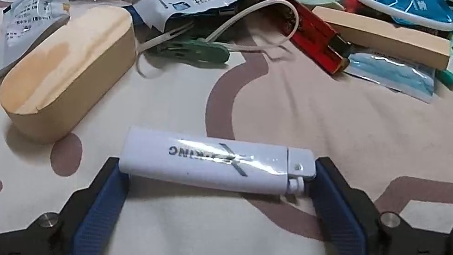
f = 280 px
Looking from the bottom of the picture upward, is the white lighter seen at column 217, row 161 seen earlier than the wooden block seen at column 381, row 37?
yes
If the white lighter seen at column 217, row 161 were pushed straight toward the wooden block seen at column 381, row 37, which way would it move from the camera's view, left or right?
right
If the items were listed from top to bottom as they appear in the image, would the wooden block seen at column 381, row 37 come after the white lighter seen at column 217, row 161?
no
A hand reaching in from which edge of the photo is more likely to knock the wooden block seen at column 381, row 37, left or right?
right
